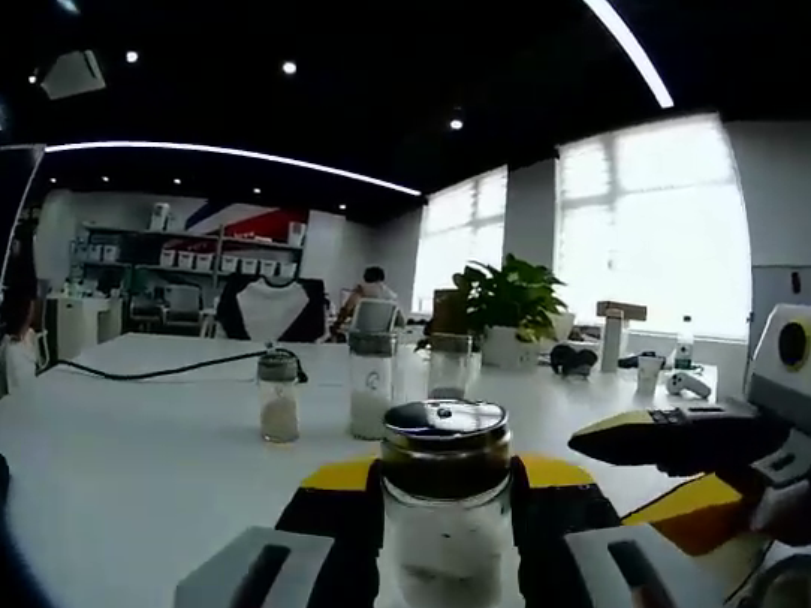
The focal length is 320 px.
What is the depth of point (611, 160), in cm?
221.8
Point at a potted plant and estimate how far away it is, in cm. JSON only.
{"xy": [507, 303], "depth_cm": 99.1}
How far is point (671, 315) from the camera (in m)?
1.835
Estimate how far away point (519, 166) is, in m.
3.037
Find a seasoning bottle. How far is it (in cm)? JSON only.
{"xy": [371, 348], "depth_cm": 32.6}
